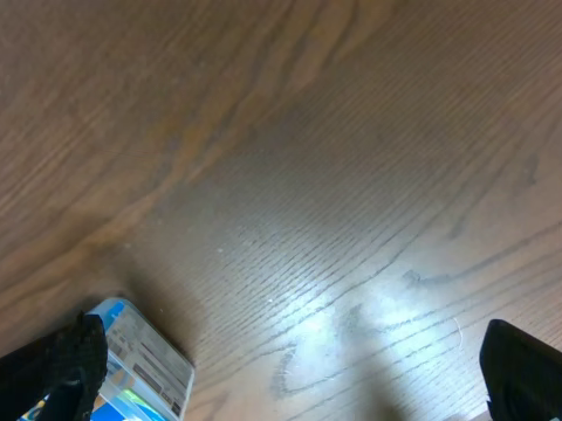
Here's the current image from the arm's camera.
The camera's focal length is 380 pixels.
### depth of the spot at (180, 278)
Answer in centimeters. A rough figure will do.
34 cm

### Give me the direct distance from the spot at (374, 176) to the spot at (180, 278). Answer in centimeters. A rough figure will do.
19 cm

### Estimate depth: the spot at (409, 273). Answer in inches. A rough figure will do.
13 in

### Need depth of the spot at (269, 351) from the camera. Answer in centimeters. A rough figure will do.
36 cm

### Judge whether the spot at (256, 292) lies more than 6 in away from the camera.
Yes

